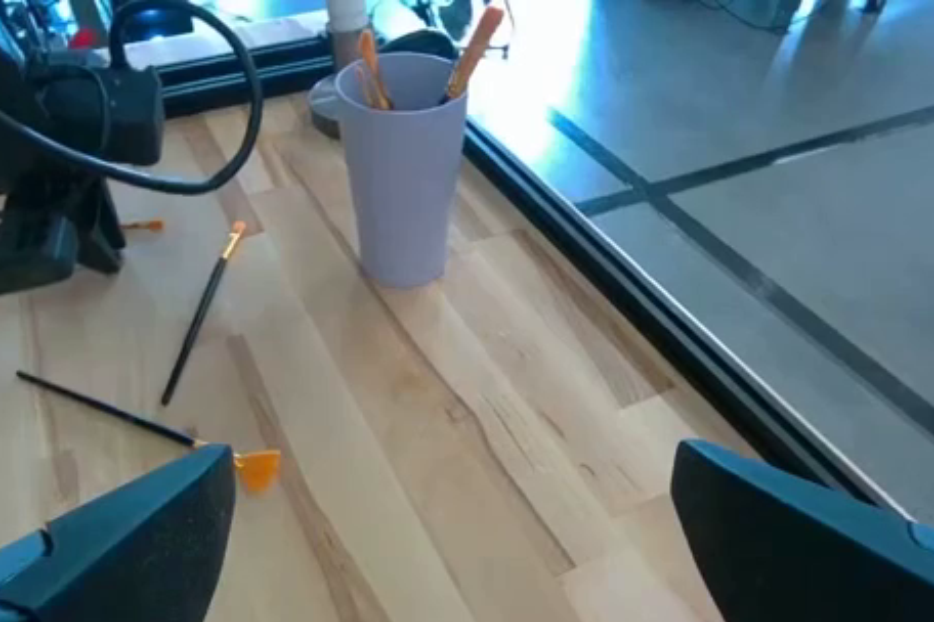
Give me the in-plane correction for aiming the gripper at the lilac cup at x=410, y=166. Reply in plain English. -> The in-plane displacement between the gripper axis and the lilac cup at x=410, y=166 amounts to 1.0cm to the left and 2.6cm up.
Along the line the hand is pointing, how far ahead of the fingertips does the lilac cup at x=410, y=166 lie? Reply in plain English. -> Along where the gripper points, the separation between its tips and the lilac cup at x=410, y=166 is 29.4cm.
